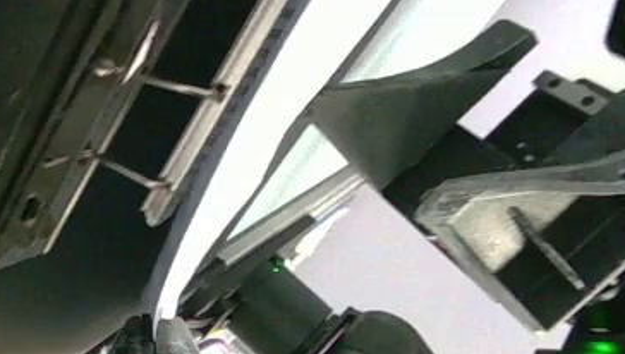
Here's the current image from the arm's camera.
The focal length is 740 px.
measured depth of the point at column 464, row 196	10.7 in
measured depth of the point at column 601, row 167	11.6 in
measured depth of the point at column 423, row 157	14.6 in
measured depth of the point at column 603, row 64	27.5 in
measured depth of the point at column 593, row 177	11.4 in
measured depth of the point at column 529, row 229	11.5 in
